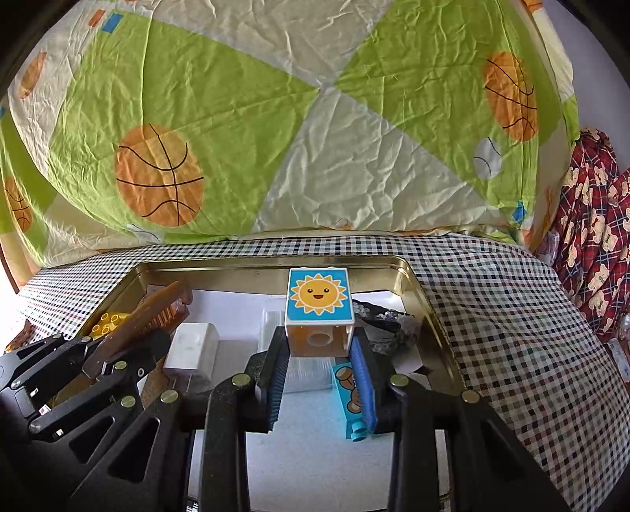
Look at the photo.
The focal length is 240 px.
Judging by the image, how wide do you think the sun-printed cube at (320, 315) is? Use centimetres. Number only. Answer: 3.0
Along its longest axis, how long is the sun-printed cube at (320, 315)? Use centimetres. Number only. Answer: 4.6
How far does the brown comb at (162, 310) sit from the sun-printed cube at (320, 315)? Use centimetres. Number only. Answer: 10.5
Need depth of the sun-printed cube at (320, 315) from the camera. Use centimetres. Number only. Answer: 10.8
